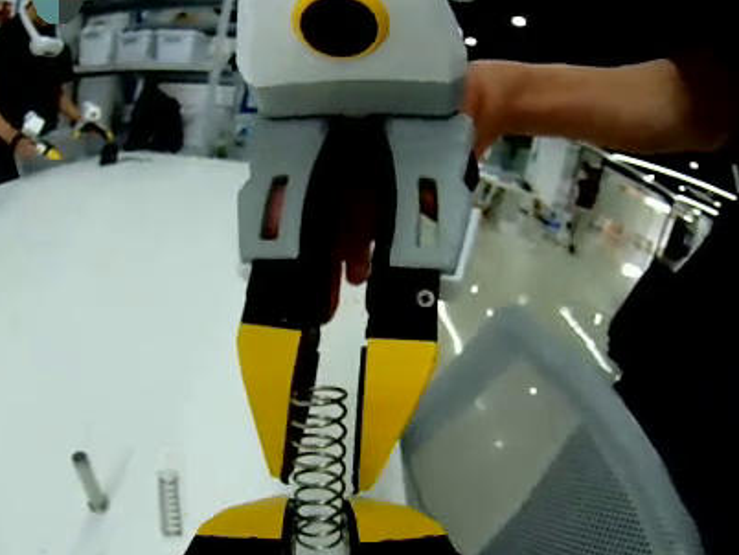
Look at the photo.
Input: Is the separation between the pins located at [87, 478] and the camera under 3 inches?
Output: No.
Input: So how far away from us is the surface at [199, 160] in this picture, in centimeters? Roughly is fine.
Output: 152
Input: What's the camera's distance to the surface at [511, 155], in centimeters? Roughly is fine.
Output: 613
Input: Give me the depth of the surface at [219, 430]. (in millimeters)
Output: 302
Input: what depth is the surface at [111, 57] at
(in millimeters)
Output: 1892
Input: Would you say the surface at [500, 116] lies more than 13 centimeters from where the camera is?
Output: Yes.
